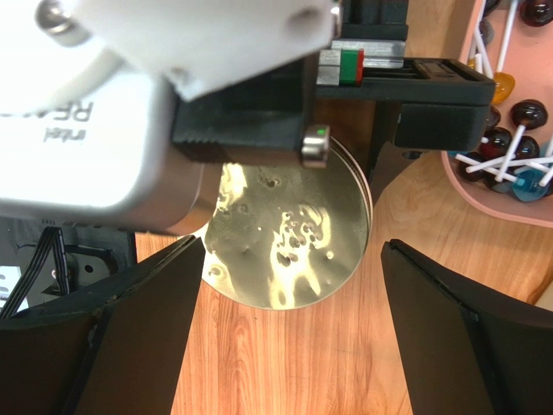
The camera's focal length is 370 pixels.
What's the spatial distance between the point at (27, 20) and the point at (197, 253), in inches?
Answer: 4.6
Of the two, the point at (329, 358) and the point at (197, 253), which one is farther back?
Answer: point at (329, 358)
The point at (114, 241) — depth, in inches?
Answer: 10.0
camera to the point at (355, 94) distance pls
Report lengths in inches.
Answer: 3.5
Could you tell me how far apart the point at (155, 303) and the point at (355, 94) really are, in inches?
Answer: 3.1
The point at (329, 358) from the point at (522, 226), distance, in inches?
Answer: 5.8
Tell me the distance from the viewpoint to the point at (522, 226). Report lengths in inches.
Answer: 7.8
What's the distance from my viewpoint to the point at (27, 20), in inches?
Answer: 1.6
